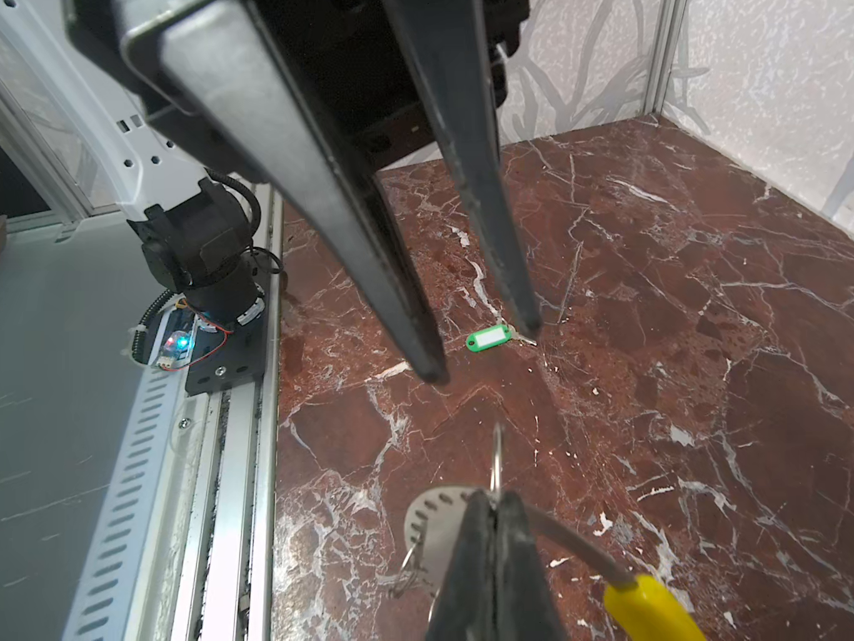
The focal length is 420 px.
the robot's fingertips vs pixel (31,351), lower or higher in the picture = lower
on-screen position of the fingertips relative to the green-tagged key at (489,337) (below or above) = below
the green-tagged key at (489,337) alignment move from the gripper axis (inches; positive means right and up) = [0.2, -6.9]
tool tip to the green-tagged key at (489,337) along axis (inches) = 12.2
